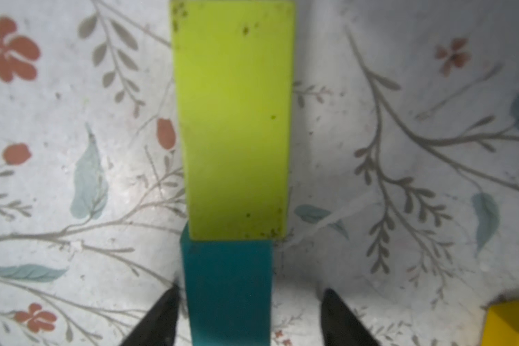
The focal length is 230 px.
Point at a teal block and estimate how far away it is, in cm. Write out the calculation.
Position in the image: (228, 307)
Edges: (187, 303), (270, 303)
Apparent size = 270 - 187 = 83 px
Real size ≈ 2.8 cm
Depth = focal length * real size / apparent size = 230 * 2.8 / 83 = 7.8 cm
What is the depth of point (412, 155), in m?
0.08
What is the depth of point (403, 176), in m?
0.08
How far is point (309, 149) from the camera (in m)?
0.08
